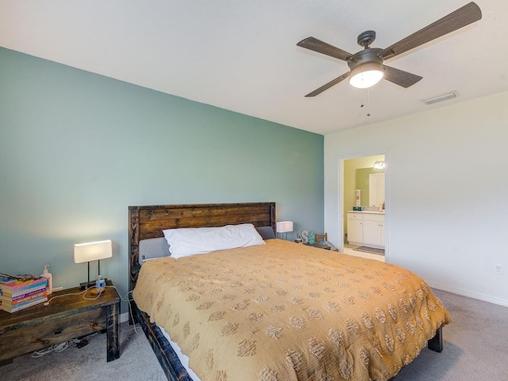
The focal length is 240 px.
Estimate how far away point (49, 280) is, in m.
2.04
